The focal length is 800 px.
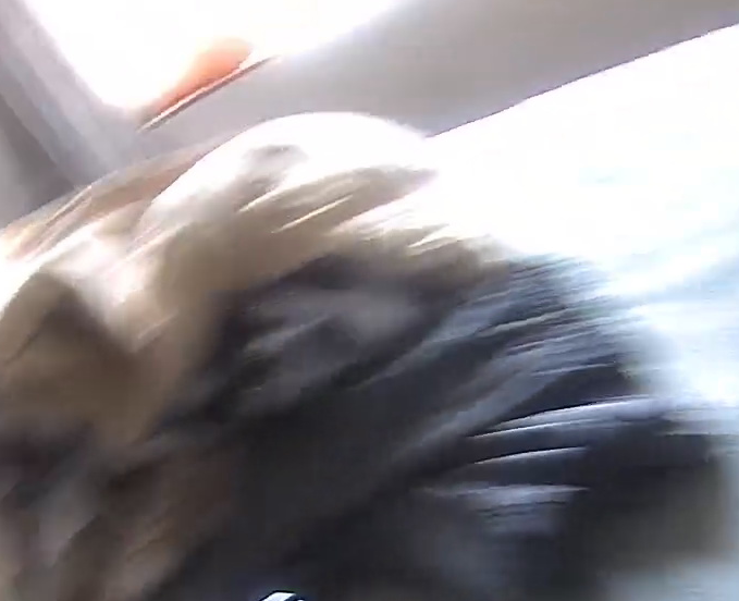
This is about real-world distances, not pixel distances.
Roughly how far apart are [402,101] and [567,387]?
4.479 feet

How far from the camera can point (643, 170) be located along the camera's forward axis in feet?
2.114

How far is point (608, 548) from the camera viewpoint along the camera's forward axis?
0.352 meters

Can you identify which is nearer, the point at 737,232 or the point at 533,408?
the point at 533,408

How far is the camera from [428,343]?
17.88 inches

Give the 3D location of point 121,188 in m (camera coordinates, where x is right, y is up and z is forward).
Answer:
(-0.198, 0.090, 0.620)

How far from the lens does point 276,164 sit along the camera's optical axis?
0.529m

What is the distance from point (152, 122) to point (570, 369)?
1613 millimetres

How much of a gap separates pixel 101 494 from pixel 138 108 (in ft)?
4.758

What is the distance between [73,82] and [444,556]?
5.151ft

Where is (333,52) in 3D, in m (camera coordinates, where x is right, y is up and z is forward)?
(-0.092, 0.524, 1.676)

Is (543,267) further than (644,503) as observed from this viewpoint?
Yes

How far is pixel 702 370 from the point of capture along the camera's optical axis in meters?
0.415

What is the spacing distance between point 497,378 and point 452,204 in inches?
6.93

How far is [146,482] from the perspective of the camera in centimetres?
54.4

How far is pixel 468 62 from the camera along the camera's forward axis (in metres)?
1.625

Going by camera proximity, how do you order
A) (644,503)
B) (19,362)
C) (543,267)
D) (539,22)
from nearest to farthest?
(644,503), (19,362), (543,267), (539,22)

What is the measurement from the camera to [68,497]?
0.530 m

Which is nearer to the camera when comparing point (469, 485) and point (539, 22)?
point (469, 485)

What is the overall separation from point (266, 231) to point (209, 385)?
99mm

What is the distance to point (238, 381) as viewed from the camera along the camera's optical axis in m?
0.471

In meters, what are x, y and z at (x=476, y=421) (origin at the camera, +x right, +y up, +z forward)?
(0.055, -0.062, 0.412)

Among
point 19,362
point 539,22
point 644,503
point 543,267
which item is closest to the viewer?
point 644,503
